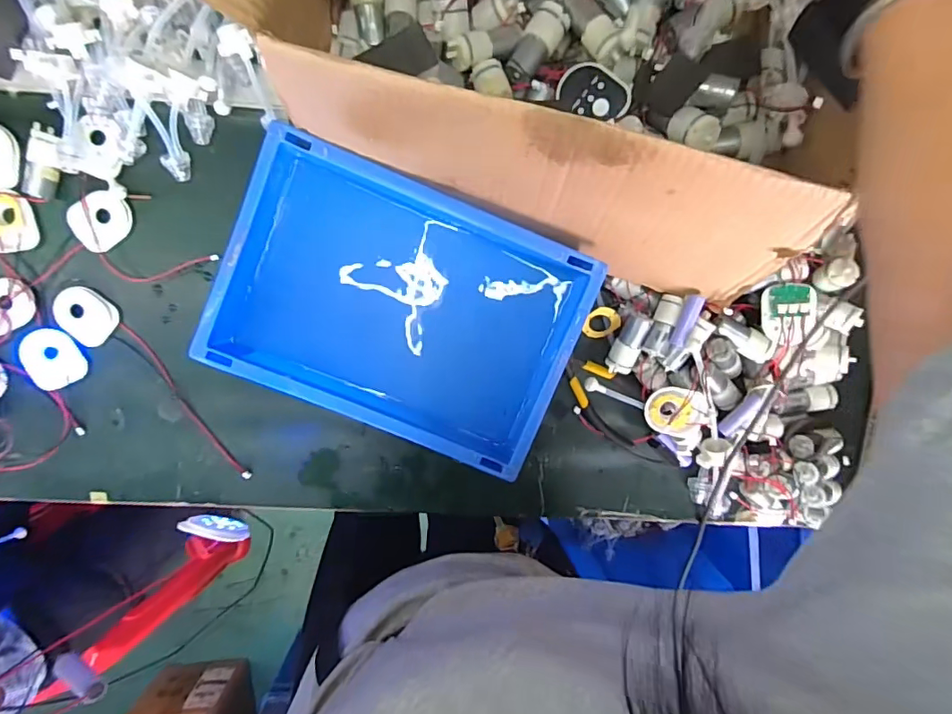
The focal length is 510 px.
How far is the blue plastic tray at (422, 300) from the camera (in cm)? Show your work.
Edge pixels: (230, 236), (565, 369)
Actual span ≈ 34.5 cm
Span in pixels = √((565 − 230)² + (369 − 236)²) = 360 px
Depth = focal length × actual span / span in pixels = 510 × 34.5 / 360 = 48.9 cm
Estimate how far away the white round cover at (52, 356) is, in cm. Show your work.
Edge pixels: (34, 330), (69, 386)
Actual span ≈ 6.6 cm
Span in pixels = √((69 − 34)² + (386 − 330)²) = 66 px
Depth = focal length × actual span / span in pixels = 510 × 6.6 / 66 = 51.0 cm
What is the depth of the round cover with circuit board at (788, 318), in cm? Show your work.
Edge pixels: (789, 282), (789, 347)
Actual span ≈ 6.2 cm
Span in pixels = 347 − 282 = 65 px
Depth = focal length × actual span / span in pixels = 510 × 6.2 / 65 = 48.6 cm
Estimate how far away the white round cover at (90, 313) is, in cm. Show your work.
Edge pixels: (57, 293), (111, 335)
Actual span ≈ 6.8 cm
Span in pixels = √((111 − 57)² + (335 − 293)²) = 68 px
Depth = focal length × actual span / span in pixels = 510 × 6.8 / 68 = 51.0 cm
